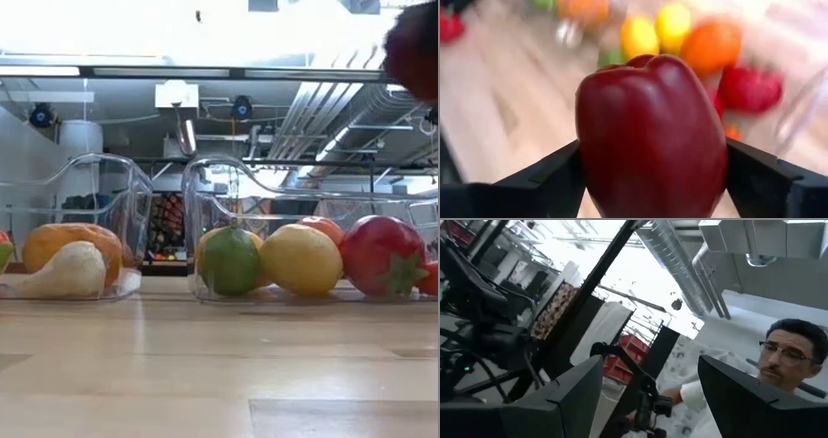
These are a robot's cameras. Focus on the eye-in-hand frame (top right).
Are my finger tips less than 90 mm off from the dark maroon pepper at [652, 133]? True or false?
true
